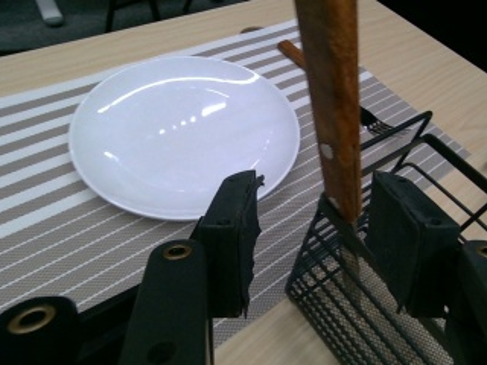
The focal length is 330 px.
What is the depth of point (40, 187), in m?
0.26
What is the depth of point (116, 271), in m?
0.23
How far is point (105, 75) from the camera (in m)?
0.35
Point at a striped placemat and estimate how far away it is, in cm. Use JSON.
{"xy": [55, 244], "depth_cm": 23.8}
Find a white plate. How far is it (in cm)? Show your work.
Pixel: (186, 120)
Opposite edges: (76, 170), (288, 102)
Apparent span = sqrt((288 - 76)^2 + (170 - 102)^2) = 223 px
Real span: about 19.7 cm
Distance from the camera = focal length * real span / apparent span = 330 * 19.7 / 223 = 29.2 cm
